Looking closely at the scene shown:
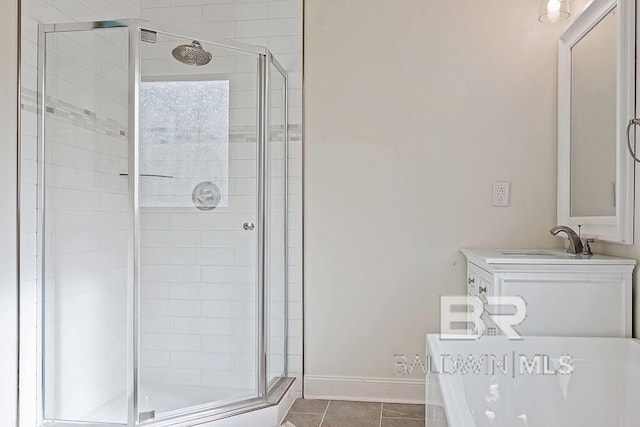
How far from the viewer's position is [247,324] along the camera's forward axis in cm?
275

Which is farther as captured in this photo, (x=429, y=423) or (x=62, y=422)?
(x=62, y=422)

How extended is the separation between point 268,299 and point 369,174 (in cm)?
92

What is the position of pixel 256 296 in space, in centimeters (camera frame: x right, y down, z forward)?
(-33, 43, 275)

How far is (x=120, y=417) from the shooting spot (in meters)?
2.37

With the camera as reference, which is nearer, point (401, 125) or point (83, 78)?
point (83, 78)

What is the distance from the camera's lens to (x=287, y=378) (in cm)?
305

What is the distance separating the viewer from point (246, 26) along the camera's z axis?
10.3 feet

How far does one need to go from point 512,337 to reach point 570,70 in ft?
4.97

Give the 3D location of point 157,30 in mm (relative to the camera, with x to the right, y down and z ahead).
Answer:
(-726, -818, 2396)

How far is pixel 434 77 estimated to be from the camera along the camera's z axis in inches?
120

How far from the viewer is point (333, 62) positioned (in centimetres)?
312

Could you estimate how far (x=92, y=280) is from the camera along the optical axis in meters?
2.50

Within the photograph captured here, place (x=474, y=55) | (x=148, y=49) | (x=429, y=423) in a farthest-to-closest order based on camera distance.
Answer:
(x=474, y=55)
(x=148, y=49)
(x=429, y=423)

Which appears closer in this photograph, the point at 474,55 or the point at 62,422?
the point at 62,422

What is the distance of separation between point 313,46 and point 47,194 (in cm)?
166

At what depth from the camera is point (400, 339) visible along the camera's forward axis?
3.07m

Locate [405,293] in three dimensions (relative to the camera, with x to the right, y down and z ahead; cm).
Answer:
(49, 46, 306)

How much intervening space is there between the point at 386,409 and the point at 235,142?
1.65 metres

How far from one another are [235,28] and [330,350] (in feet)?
6.45

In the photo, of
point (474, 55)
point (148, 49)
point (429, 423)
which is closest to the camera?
point (429, 423)

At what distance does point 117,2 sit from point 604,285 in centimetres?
284

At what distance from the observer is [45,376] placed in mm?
2369
